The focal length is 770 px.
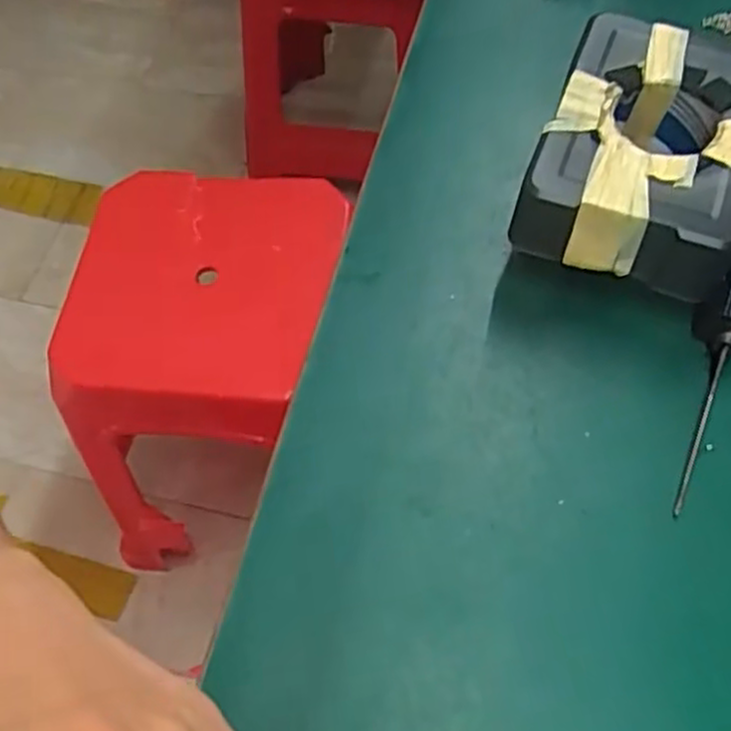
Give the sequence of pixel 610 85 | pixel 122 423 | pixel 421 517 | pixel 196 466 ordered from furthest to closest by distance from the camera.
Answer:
pixel 196 466, pixel 122 423, pixel 610 85, pixel 421 517

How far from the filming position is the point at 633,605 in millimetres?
365

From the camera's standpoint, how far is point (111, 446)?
822 mm

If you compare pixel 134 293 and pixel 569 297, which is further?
pixel 134 293

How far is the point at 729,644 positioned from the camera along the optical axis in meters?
0.355

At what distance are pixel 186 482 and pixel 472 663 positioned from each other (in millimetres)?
964

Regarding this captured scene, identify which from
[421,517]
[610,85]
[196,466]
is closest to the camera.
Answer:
[421,517]

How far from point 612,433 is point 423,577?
128 mm

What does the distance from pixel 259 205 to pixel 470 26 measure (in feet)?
1.021

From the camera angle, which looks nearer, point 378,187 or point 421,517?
point 421,517

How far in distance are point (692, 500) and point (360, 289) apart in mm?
213

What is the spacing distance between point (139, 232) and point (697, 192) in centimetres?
58.3

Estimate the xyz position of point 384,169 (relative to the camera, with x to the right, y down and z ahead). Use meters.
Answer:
(0.012, -0.129, 0.509)

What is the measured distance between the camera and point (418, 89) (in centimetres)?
57.0

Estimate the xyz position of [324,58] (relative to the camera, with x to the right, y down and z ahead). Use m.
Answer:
(-0.093, -0.678, 1.696)

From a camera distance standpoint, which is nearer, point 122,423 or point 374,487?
point 374,487

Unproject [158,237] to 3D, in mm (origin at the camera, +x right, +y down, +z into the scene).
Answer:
(-223, -137, 817)

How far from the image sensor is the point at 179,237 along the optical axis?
82.2cm

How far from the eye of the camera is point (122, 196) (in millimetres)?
827

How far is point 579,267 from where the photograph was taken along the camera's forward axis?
1.424 ft

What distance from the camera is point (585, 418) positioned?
0.416 meters

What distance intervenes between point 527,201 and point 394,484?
0.542 feet

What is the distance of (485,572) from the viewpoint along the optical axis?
1.226 feet
